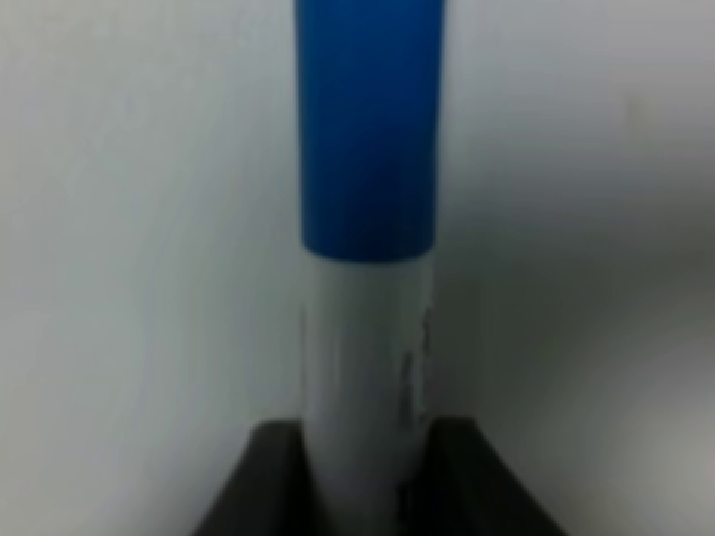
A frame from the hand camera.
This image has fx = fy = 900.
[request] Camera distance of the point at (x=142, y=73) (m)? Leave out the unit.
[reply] 0.096
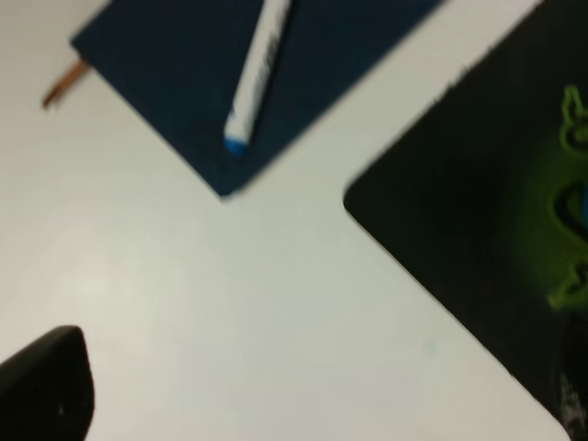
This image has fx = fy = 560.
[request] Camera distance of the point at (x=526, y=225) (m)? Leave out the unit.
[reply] 0.381
